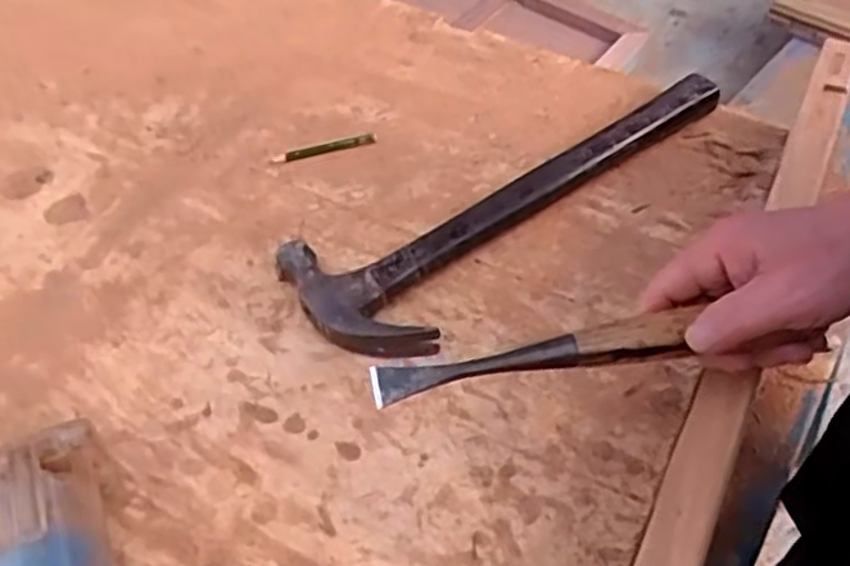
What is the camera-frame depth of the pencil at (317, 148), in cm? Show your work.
Opposite edges: (270, 161), (375, 137)
Actual size across the view ≈ 9.4 cm
Size in the image = √((375 - 270)² + (161 - 137)²) = 108 px
Focal length ≈ 800 px
Distance from the camera = focal length · actual size / size in the image = 800 · 9.4 / 108 = 69.6 cm
